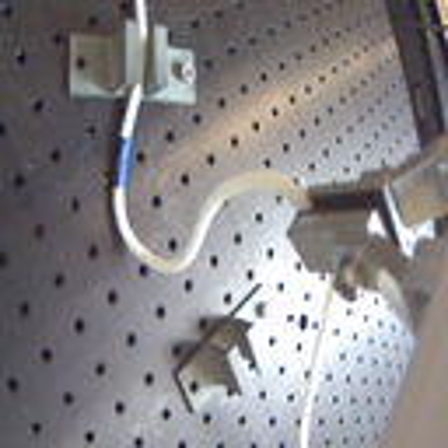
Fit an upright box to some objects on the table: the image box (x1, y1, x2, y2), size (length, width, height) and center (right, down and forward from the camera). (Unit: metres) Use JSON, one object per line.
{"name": "metal bracket", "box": [70, 21, 196, 105], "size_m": [0.088, 0.031, 0.030], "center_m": [-0.050, -0.075, 0.219]}
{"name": "metal bracket", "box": [175, 284, 262, 413], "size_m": [0.084, 0.045, 0.029], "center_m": [0.011, 0.076, 0.264]}

